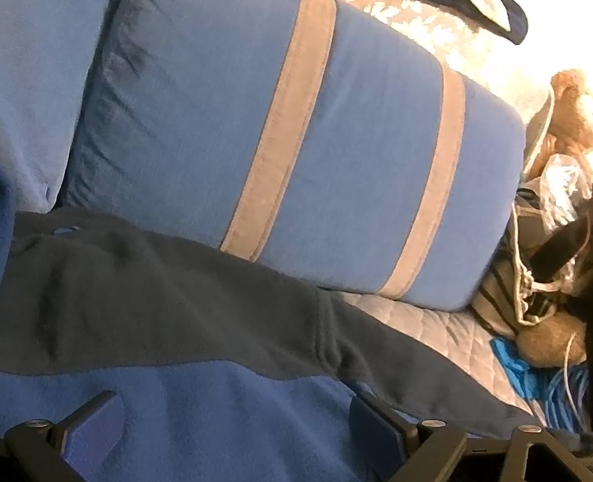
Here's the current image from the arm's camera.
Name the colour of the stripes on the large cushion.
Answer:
Beige or tan.
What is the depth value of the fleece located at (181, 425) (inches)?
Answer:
9.3 inches
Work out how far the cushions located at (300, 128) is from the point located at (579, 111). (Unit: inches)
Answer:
30.0 inches
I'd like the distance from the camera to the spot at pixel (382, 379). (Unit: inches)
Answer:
15.3 inches
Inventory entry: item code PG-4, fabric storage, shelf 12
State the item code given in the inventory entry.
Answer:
The item code is PG-4.
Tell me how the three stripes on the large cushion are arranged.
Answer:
Only two stripes are visible, not three.
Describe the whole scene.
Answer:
Soft furnishings and fabric fill most of the view, with a large striped cushion resting behind a piece of two-tone fleecy material. A quilted pale surface shows beneath them, and a jumble of items, including something brown and plush and a clear plastic bag, is piled at the right. Parts of a gripper are visible along the bottom edge.
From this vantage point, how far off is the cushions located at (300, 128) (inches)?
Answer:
17.0 inches
